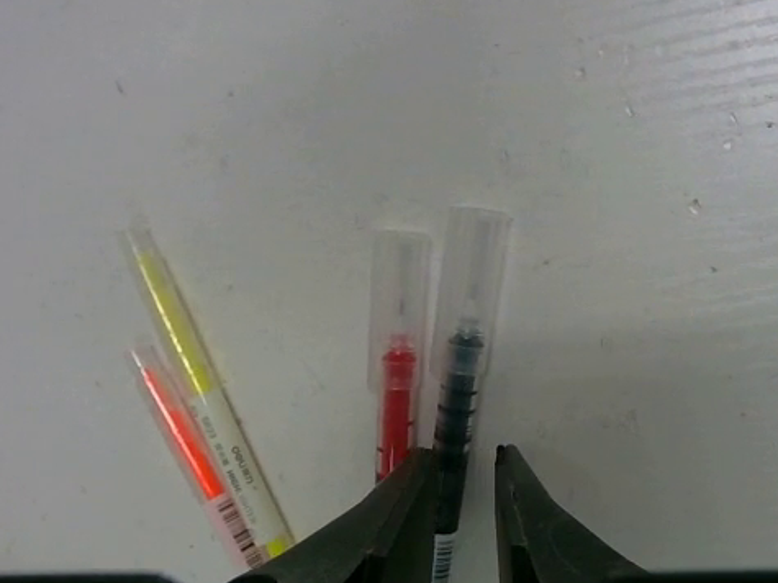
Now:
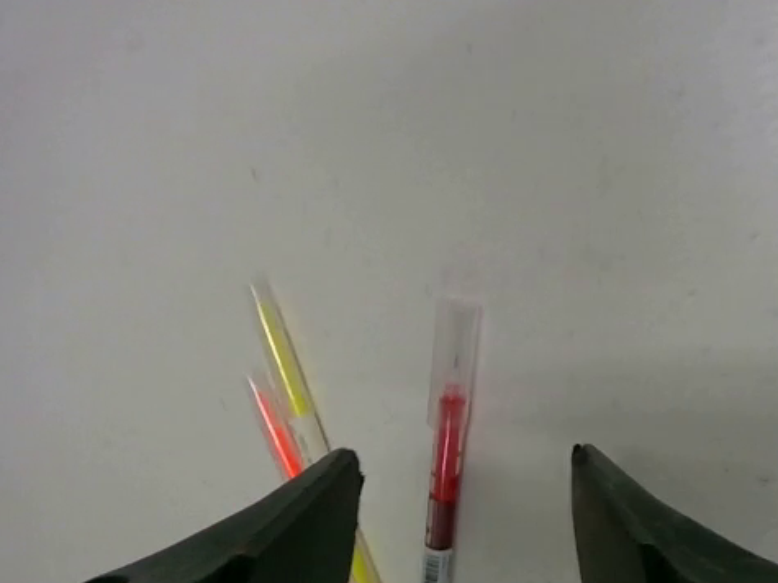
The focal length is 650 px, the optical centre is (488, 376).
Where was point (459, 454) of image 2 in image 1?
[411, 423]
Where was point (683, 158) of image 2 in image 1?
[681, 31]
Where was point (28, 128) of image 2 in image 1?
out of view
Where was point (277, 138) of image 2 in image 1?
[147, 38]
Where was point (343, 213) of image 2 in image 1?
[242, 131]
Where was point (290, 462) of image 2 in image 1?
[193, 452]
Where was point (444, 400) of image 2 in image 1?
[390, 357]
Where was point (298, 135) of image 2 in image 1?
[176, 32]
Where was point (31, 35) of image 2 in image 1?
out of view
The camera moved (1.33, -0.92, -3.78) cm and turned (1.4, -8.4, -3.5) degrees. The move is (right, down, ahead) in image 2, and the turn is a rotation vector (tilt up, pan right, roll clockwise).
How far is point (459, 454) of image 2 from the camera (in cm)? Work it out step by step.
Same point in image 1: (411, 423)
Lens distortion: small
Without the rotation = (411, 423) rotated by (-1.4, 8.4, 3.5) degrees = (503, 437)
Disparity in x = 503 − 459 = 44 px
Pixels from centre = 503 − 488 = 15 px
Depth = (focal length × move right − pixels from centre × move ahead) ÷ disparity = (650 × 1.33 − 15 × (-3.78)) ÷ 44 = (864.5 − (-56.7)) ÷ 44 = 921.2 ÷ 44 = 20.9 cm
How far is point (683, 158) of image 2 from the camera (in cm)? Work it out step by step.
Same point in image 1: (681, 31)
Lens distortion: small
Without the rotation = (681, 31) rotated by (-1.4, 8.4, 3.5) degrees = (809, 47)
Disparity in x = 809 − 683 = 126 px
Pixels from centre = 809 − 488 = 321 px
Depth = (focal length × move right − pixels from centre × move ahead) ÷ disparity = (650 × 1.33 − 321 × (-3.78)) ÷ 126 = (864.5 − (-1213.38)) ÷ 126 = 2077.88 ÷ 126 = 16.5 cm
